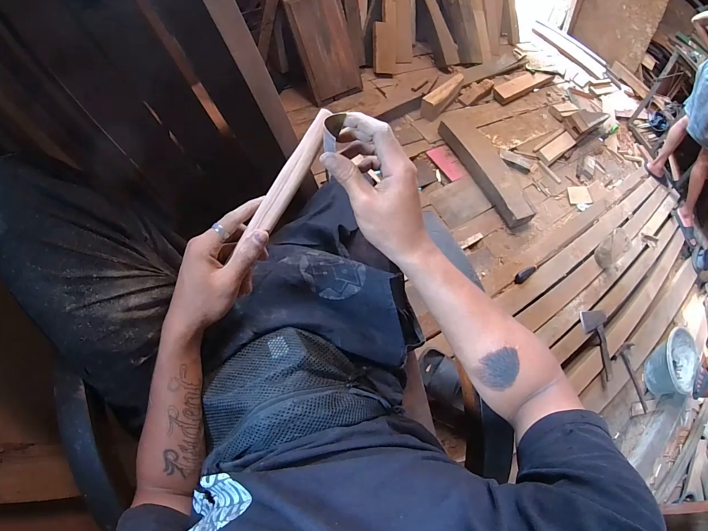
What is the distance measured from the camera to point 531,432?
270 mm

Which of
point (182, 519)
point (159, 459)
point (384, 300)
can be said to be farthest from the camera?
point (384, 300)

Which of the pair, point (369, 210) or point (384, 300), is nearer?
point (369, 210)

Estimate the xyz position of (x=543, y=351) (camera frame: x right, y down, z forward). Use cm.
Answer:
(21.2, 9.5, 33.5)

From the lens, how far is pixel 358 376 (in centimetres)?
40.9

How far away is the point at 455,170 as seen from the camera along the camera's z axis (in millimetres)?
1330

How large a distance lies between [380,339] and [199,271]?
0.847 feet

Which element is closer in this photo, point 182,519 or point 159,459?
point 182,519

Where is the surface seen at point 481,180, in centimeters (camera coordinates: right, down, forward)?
(50.6, -32.9, 126.9)

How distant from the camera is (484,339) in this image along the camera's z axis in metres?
0.334

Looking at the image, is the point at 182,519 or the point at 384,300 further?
the point at 384,300

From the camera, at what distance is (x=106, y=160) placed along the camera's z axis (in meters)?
0.641

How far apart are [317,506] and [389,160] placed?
299mm

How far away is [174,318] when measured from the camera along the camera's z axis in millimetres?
315

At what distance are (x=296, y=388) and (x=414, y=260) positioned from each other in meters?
0.172

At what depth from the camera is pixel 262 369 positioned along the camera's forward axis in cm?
35.5

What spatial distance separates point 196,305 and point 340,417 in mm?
182

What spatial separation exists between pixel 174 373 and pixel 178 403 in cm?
3.4

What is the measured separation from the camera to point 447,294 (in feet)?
1.110

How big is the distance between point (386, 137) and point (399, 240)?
3.90 inches

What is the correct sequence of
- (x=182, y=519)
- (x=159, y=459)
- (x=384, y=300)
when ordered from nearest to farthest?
(x=182, y=519)
(x=159, y=459)
(x=384, y=300)

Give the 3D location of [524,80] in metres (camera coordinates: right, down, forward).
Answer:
(0.984, -1.012, 1.569)

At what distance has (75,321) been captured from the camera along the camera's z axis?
0.868 ft
